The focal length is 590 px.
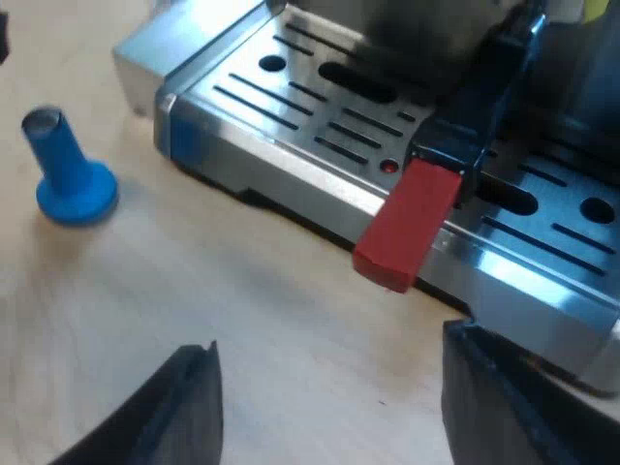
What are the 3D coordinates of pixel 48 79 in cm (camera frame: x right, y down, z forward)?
(-21.4, -13.0, 47.4)

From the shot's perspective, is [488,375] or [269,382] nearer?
[488,375]

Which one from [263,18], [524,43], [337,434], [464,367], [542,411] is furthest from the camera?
[263,18]

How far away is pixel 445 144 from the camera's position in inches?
8.30

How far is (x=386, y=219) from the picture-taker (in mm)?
199

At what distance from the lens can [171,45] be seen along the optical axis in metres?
0.417

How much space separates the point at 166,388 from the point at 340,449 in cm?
22.8

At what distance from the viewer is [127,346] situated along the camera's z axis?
33.9cm

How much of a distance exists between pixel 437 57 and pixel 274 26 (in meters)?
0.117

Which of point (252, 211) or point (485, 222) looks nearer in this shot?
point (485, 222)

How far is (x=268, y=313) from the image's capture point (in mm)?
352

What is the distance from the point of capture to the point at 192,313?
1.154ft

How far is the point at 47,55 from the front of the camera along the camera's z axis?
492 millimetres

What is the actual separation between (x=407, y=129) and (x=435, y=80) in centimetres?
5.0

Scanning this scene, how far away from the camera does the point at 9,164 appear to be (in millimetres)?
421

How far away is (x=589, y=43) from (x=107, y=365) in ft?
1.052

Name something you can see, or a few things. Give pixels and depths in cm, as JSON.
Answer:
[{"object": "holder", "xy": [455, 145], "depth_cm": 21.0}, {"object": "blue tamper", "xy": [70, 174], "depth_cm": 36.8}]

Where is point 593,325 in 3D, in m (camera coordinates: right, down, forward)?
(0.132, 0.040, 0.288)
